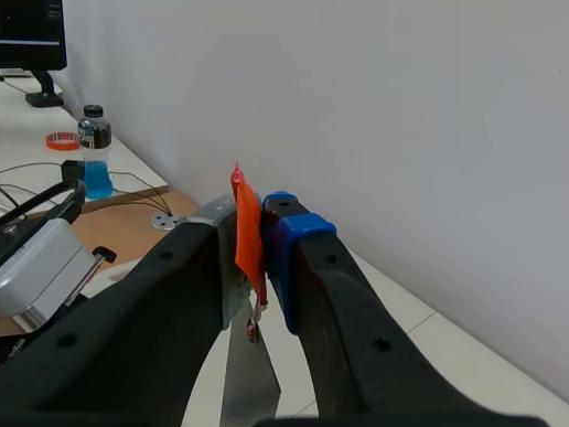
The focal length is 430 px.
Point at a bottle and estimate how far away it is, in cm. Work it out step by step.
Pixel: (94, 127)
Opposite edges: (94, 105), (96, 199)
Apparent size = sqrt((96 - 94)^2 + (199 - 105)^2) = 94 px
True size: about 22.6 cm
Distance = focal length * true size / apparent size = 430 * 22.6 / 94 = 103.4 cm
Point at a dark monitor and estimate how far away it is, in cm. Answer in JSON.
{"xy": [3, 19], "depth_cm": 113.4}
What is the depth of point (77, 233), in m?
0.92
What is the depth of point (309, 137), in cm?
77.0
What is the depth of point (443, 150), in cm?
59.7
